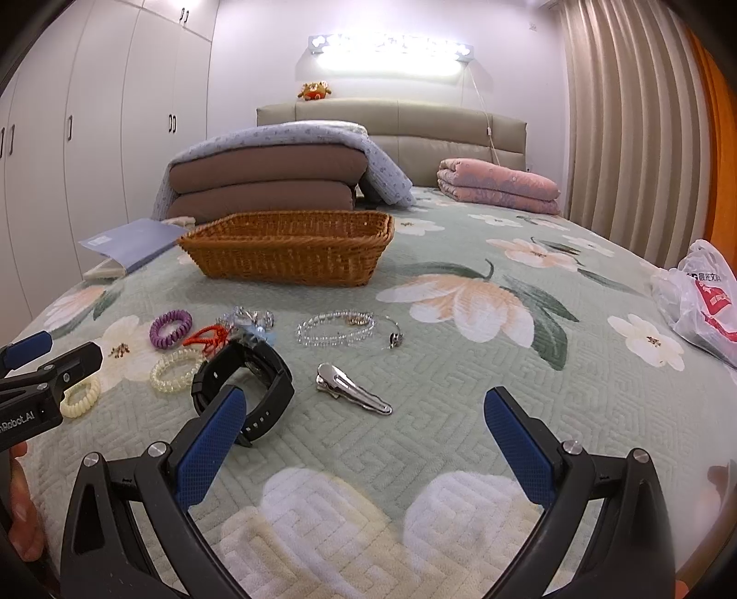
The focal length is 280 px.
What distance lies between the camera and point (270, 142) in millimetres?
687

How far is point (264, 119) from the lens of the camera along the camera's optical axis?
4.982ft

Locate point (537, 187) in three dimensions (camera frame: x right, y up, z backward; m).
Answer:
(0.860, 0.607, -1.150)

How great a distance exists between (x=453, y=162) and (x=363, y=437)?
1464 millimetres

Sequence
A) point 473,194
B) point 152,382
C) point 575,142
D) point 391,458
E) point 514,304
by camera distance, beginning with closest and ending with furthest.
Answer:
1. point 391,458
2. point 152,382
3. point 514,304
4. point 473,194
5. point 575,142

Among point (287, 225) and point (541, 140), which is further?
point (541, 140)

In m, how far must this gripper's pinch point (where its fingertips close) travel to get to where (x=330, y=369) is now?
0.066

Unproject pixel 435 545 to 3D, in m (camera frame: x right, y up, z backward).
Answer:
(0.032, -0.110, -0.093)

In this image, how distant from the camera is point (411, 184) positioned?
2.672 feet

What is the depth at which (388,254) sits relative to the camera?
1.463 feet

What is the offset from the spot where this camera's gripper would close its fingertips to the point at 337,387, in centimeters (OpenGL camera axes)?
(-2.1, -1.6, -5.2)

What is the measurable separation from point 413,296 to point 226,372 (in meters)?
0.212

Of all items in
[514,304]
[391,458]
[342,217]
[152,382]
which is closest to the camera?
[391,458]

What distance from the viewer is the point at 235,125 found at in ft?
5.447

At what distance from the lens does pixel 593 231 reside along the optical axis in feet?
4.641

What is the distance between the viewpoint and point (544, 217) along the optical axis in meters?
1.104

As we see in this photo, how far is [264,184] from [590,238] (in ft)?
3.809

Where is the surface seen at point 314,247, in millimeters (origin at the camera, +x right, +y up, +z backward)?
(-56, 64, -294)

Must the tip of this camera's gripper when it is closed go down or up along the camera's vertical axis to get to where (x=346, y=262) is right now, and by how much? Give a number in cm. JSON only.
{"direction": "up", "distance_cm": 8.6}

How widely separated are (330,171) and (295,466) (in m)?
0.773

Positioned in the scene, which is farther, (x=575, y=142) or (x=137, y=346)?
(x=575, y=142)

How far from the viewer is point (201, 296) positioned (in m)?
0.307

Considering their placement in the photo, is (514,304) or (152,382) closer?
(152,382)

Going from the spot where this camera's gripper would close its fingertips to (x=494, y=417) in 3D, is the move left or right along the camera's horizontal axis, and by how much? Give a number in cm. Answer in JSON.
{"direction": "right", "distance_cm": 4.8}

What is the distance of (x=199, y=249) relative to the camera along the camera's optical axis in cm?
30.8

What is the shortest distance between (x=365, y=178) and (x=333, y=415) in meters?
0.787

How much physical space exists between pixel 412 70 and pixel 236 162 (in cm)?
167.4
